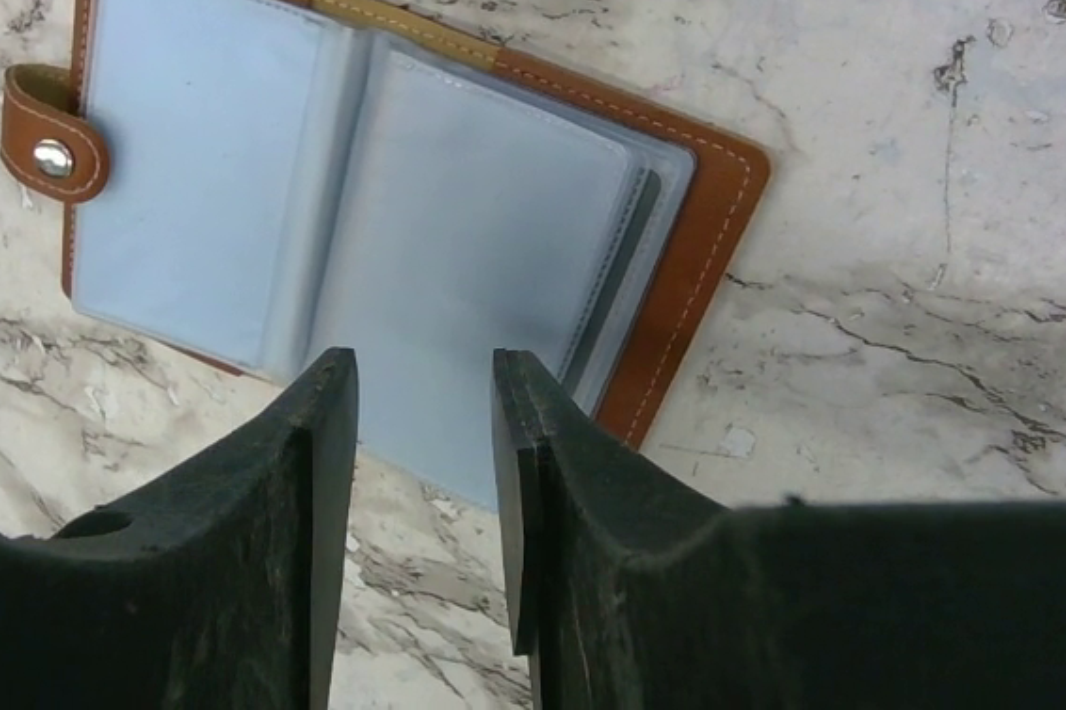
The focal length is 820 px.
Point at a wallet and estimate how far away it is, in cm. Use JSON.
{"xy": [338, 177], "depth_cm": 18.2}
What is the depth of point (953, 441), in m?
0.157
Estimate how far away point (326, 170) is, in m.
0.181
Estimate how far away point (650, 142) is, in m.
0.153
